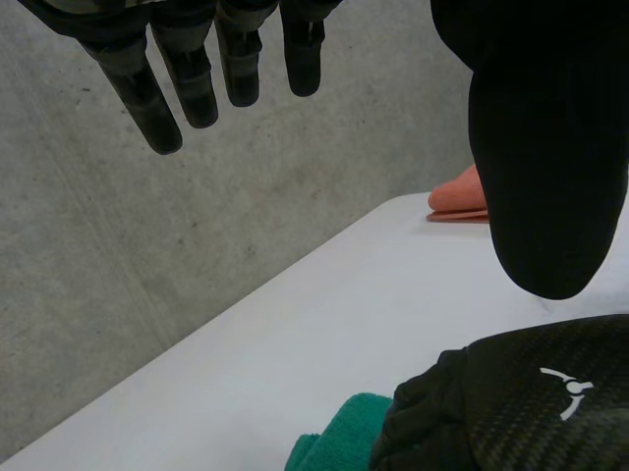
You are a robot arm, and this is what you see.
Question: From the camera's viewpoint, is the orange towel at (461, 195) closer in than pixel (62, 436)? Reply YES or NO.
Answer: NO

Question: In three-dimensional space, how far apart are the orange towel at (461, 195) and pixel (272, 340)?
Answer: about 38.8 cm

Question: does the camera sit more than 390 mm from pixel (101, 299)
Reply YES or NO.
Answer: YES

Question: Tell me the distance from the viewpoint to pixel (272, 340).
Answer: about 53.2 cm

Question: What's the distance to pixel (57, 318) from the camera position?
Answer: about 55.6 cm

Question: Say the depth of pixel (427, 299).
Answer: about 47.4 cm

